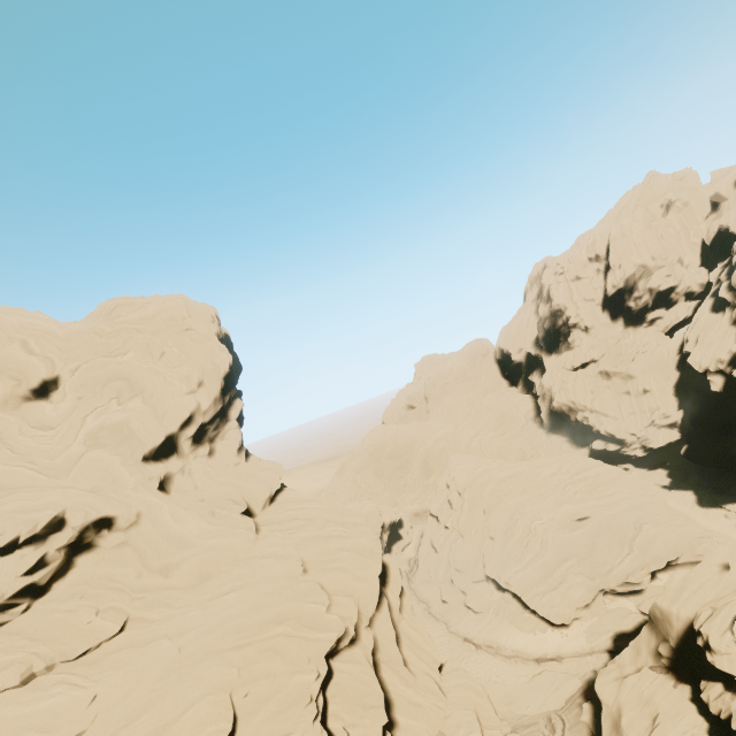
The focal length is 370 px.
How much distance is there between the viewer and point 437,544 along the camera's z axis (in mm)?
50594

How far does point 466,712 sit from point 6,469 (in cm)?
3310

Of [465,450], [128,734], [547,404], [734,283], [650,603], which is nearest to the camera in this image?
[128,734]

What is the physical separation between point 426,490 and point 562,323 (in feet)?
139

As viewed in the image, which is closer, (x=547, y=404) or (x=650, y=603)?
(x=650, y=603)

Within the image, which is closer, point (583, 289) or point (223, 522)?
point (223, 522)

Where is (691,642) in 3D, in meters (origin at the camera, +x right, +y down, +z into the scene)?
(18.28, 15.49, 20.78)

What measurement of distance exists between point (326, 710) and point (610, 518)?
118 feet

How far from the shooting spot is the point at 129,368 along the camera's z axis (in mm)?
27547

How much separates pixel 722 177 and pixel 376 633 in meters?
97.2

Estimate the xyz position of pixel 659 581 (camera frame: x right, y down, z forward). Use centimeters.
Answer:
(3010, 2203, 3800)

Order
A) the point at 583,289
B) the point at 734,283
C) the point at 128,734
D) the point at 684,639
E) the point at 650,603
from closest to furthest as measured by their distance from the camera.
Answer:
1. the point at 128,734
2. the point at 684,639
3. the point at 650,603
4. the point at 734,283
5. the point at 583,289

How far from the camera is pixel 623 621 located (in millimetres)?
35219

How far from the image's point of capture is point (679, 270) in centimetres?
6053

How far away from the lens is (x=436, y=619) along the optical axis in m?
42.5

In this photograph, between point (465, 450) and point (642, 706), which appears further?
point (465, 450)

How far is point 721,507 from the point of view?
4916 cm

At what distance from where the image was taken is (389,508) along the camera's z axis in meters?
55.5

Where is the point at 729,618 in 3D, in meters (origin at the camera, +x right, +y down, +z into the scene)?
(18.40, 12.72, 18.72)

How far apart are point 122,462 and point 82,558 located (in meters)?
5.66

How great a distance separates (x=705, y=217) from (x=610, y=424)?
4010 centimetres

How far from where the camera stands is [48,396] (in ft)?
90.0

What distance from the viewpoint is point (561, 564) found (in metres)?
37.8
